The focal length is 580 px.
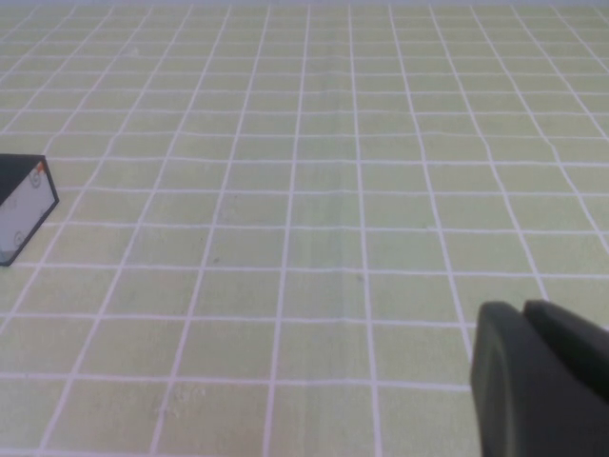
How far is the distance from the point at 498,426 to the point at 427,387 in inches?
6.77

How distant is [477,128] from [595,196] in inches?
4.23

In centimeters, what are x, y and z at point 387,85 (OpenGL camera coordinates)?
(7.5, 13.8, -51.3)

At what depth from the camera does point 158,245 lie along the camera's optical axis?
0.352 m

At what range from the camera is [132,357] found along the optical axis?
0.941 feet

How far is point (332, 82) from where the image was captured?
0.521m

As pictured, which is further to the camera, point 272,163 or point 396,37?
point 396,37

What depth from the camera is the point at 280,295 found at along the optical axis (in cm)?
31.6

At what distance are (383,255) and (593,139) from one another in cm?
21.2

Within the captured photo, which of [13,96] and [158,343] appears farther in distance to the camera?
[13,96]

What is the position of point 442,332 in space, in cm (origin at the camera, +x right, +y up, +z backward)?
(7.1, -4.7, -29.5)

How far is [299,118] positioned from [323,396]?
266 millimetres

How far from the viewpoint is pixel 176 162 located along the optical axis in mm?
422

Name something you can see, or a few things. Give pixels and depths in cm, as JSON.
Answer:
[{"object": "case", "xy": [21, 204], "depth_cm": 35.0}]

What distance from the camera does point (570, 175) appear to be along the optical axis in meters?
0.399

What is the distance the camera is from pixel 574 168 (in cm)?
40.7

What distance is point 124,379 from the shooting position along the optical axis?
277 mm

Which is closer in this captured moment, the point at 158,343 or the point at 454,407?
the point at 454,407
